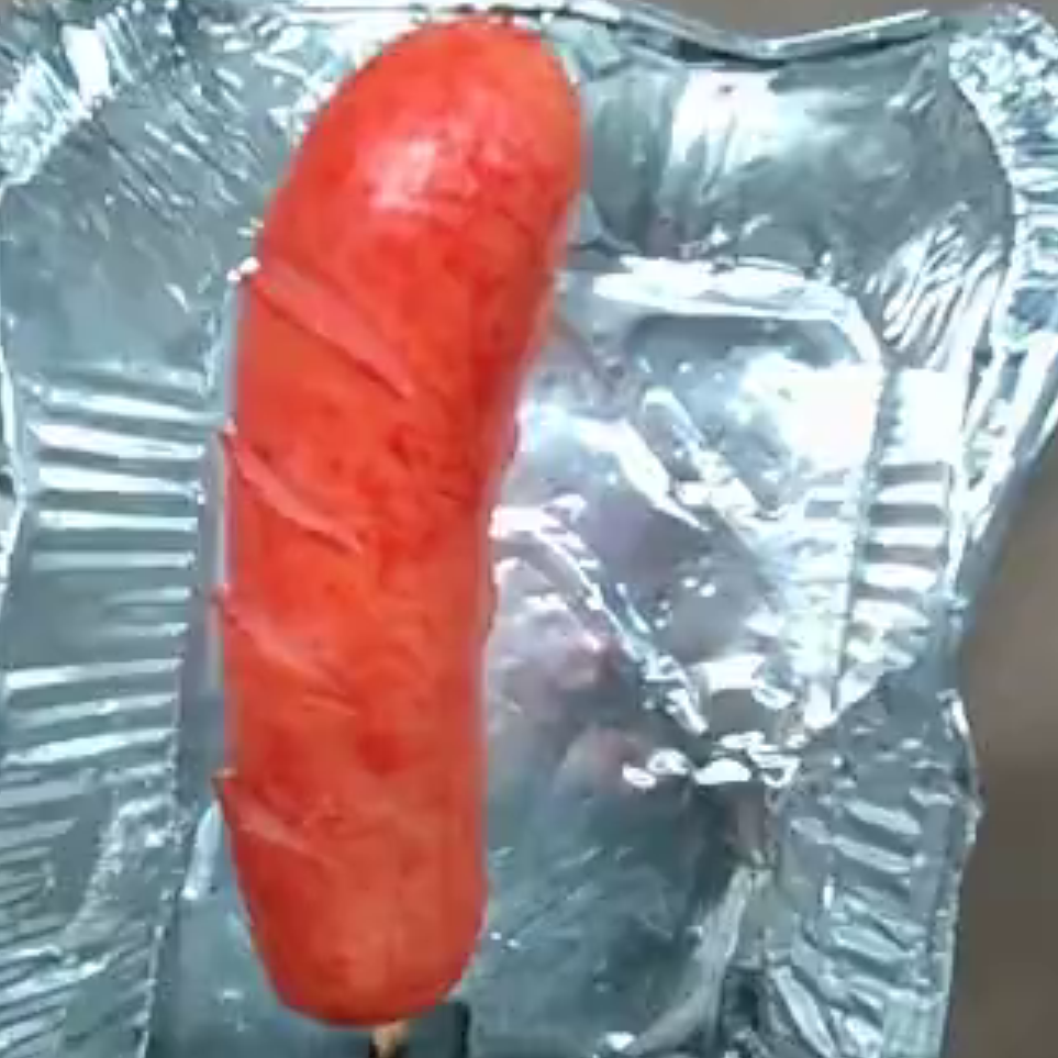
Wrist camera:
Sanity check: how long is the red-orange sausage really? 84 millimetres
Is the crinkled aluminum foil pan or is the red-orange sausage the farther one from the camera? the crinkled aluminum foil pan
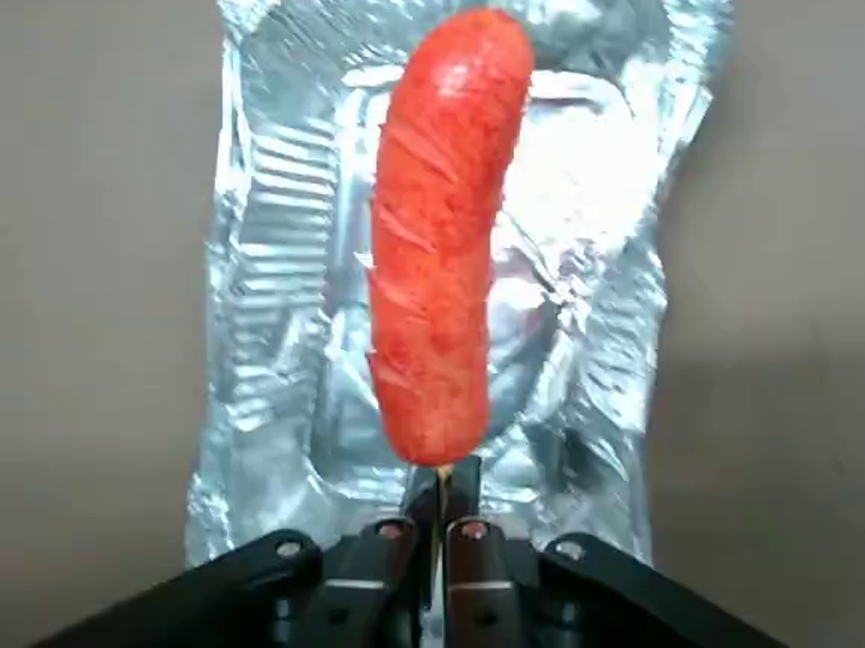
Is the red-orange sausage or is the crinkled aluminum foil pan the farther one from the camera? the crinkled aluminum foil pan
